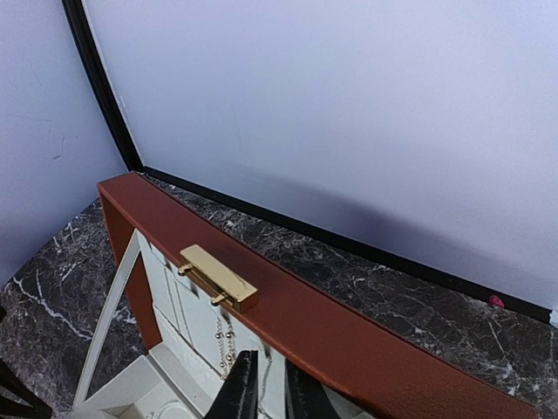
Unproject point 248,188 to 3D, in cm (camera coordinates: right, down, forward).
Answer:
(-3.6, -3.4, 46.3)

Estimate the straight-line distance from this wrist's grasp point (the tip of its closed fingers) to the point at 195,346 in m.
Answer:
0.108

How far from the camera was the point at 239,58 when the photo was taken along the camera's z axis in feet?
1.037

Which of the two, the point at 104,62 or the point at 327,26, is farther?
the point at 104,62

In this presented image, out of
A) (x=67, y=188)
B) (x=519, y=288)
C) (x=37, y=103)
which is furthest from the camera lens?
(x=67, y=188)

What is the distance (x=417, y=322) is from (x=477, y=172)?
16.9 cm

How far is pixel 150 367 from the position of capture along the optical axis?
0.246m

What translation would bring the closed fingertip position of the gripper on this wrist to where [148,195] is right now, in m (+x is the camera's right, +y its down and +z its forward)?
(-0.066, -0.059, 0.057)

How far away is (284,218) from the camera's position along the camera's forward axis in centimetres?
44.4

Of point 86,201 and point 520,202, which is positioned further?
point 86,201

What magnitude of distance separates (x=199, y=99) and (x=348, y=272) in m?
0.310

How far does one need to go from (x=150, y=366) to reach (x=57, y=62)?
1.850ft

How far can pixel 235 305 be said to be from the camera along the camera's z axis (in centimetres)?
9.1

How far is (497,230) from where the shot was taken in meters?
0.252

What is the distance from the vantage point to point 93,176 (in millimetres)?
586

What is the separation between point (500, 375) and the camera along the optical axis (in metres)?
0.213

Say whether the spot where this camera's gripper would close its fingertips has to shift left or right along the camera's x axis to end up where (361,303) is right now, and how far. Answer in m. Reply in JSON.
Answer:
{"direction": "right", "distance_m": 0.101}

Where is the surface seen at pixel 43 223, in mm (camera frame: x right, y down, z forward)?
(-479, 29, 503)

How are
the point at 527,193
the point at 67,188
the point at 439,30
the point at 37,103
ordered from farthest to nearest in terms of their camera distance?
1. the point at 67,188
2. the point at 37,103
3. the point at 527,193
4. the point at 439,30

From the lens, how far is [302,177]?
1.246 ft

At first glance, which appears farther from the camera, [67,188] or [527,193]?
[67,188]

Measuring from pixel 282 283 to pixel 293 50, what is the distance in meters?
0.253

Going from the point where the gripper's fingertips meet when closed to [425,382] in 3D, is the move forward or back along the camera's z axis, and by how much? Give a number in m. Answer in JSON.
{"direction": "back", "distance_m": 0.026}

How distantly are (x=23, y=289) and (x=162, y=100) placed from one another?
16.33 inches

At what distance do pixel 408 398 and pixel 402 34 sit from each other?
0.831ft

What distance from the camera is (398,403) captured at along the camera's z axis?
0.062 metres

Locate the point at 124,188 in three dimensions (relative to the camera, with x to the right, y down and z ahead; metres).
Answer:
(-0.084, -0.012, 0.157)
